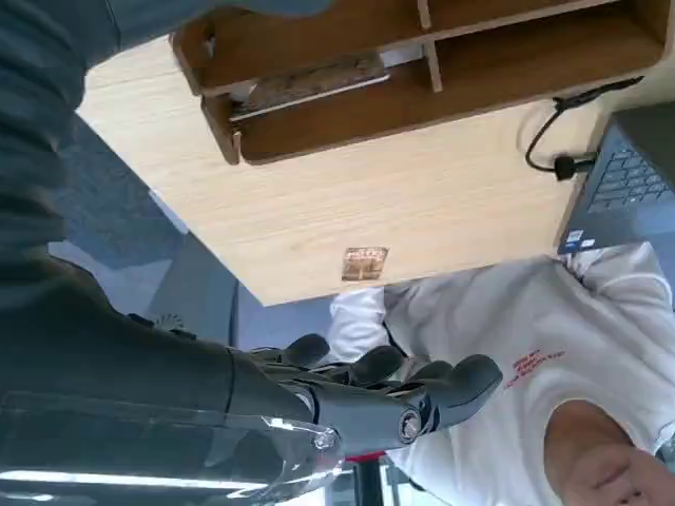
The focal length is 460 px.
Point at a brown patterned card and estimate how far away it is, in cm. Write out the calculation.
Location: (364, 258)
Edge pixels: (344, 264), (383, 264)
Span in pixels = 383 - 344 = 39 px
Real span: about 5.1 cm
Depth = focal length * real span / span in pixels = 460 * 5.1 / 39 = 60.2 cm
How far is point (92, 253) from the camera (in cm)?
174.2
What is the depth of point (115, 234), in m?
1.65
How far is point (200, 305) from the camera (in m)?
1.31
